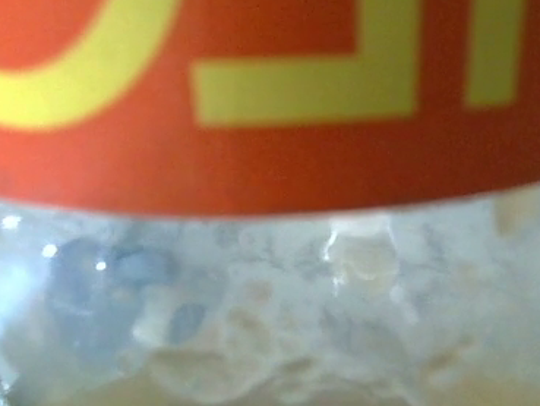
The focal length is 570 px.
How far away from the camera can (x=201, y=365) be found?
2.21 inches

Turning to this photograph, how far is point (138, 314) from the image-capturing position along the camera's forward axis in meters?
0.058

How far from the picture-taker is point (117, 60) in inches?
1.92

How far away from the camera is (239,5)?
46 millimetres

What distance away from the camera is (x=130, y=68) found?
0.049m

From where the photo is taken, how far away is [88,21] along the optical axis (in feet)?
0.157

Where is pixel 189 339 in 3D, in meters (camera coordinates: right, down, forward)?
(-0.008, 0.013, 0.057)

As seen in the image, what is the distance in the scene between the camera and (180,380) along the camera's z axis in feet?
0.184

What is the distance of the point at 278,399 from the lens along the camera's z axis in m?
0.055

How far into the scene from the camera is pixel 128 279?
0.191 ft

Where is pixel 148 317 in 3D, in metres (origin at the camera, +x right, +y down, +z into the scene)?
(-0.012, 0.011, 0.058)

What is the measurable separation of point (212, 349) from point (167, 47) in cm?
2.9

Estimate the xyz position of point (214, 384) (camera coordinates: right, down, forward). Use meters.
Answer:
(-0.005, 0.017, 0.055)
